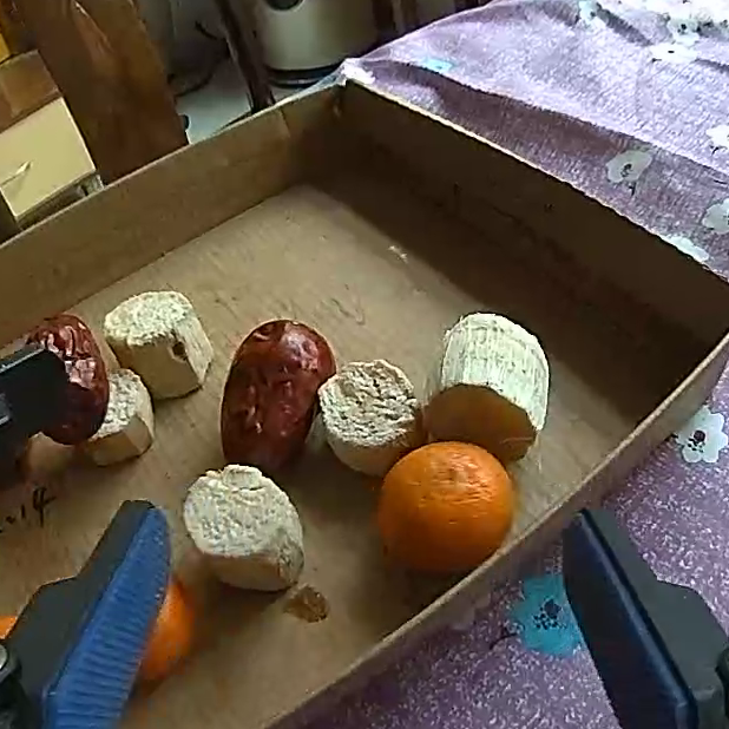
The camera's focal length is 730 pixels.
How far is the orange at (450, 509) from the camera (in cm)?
18.0
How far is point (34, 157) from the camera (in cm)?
154.2
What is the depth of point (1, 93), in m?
1.588
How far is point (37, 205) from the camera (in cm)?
160.9
